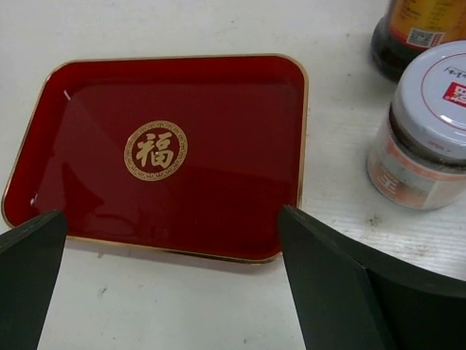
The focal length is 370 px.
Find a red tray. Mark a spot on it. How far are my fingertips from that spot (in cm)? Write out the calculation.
Where the fingertips would meet: at (170, 216), depth ≈ 14.9 cm
Red tray: at (176, 153), depth ≈ 30.7 cm
Ahead = object depth - fingertip depth = 30.7 - 14.9 = 15.8 cm
Right of the fingertips ≈ -0.1 cm
Down from the fingertips ≈ -3.2 cm
Distance = √(ahead² + right² + down²) = √(15.8² + (-0.1)² + (-3.2)²) = 16.1 cm
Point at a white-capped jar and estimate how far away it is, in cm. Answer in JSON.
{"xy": [426, 155], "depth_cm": 18.3}
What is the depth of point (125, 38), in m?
0.377
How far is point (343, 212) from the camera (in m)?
0.257
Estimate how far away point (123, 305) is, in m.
0.270
